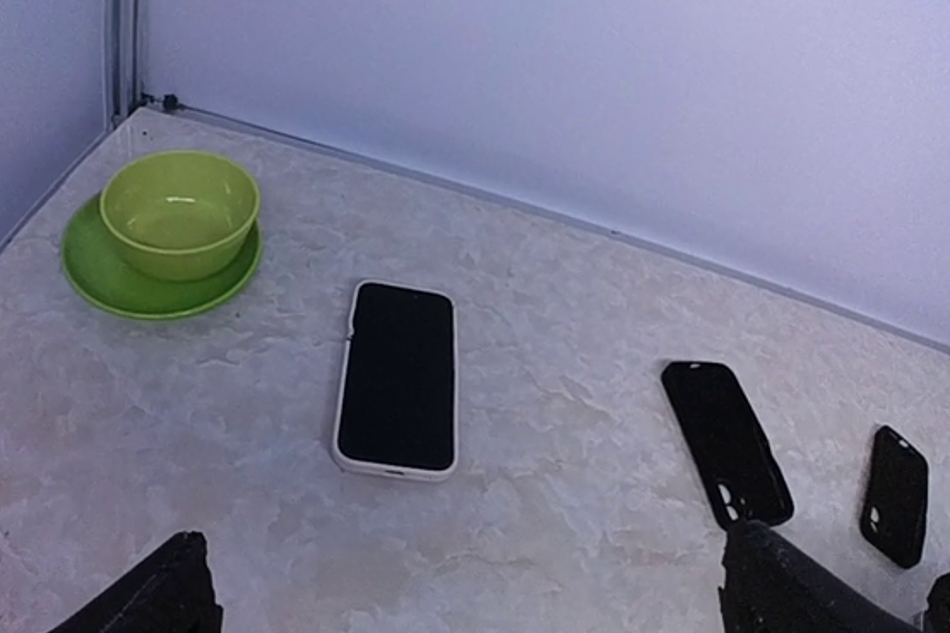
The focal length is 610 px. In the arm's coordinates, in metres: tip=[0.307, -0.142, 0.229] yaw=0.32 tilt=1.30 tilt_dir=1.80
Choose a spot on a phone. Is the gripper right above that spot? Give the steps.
Phone: at (396, 430)
Where the gripper would land: below the picture
Error right in the picture ≈ 0.026 m
Error up in the picture ≈ 0.162 m
Picture right, in the arm's axes = (cos(yaw), sin(yaw)) = (cos(0.32), sin(0.32)) = (0.949, 0.315)
Picture up, in the arm's axes = (-sin(yaw), cos(yaw)) = (-0.315, 0.949)
Move = error right · picture right + error up · picture up = 0.026 · (0.949, 0.315) + 0.162 · (-0.315, 0.949) = (-0.026, 0.162) m
Target = tip + move = (0.307, -0.142) + (-0.026, 0.162) = (0.281, 0.020) m
Distance to move = √((-0.026)² + 0.162²) = 0.164 m
Lined up (within 0.02 m)? 0.164 ≥ 0.02, so no
